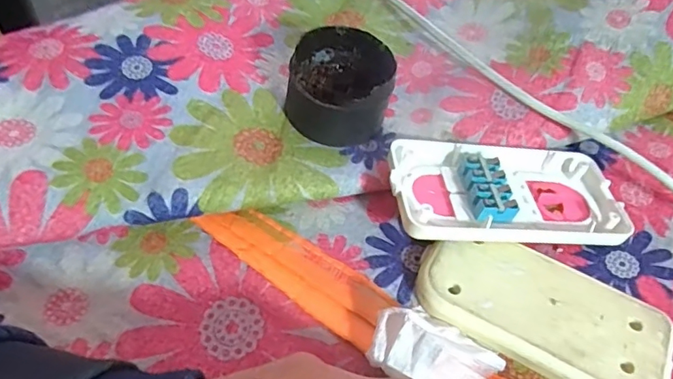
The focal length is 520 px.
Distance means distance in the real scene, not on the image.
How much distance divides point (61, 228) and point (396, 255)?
16.1cm

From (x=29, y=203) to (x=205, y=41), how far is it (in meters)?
0.138

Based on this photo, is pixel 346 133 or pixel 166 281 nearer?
pixel 166 281

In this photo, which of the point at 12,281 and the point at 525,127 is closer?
the point at 12,281

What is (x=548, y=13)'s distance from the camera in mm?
330

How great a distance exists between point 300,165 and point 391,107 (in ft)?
0.251

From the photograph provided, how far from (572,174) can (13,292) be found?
0.300 meters

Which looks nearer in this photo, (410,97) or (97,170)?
(97,170)

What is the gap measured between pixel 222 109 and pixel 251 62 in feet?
0.157

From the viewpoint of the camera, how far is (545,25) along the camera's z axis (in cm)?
32.7

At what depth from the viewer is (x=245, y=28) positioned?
0.332 m

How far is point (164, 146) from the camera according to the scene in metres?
0.260

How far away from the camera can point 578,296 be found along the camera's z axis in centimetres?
24.4

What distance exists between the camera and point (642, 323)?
23.9cm

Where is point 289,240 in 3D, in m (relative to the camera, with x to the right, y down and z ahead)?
(-0.024, 0.026, 0.265)

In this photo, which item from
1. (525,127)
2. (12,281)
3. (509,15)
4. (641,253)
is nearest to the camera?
(12,281)

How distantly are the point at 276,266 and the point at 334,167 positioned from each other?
62 millimetres

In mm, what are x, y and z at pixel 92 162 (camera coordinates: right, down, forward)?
(-118, -13, 249)

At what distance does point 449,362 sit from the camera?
0.745 feet

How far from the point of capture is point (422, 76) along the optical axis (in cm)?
32.6

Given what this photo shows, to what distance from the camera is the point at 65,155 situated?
0.814ft

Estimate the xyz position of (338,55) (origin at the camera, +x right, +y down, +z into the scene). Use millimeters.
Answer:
(1, -80, 306)

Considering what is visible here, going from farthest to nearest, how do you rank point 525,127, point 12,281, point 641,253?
point 525,127
point 641,253
point 12,281
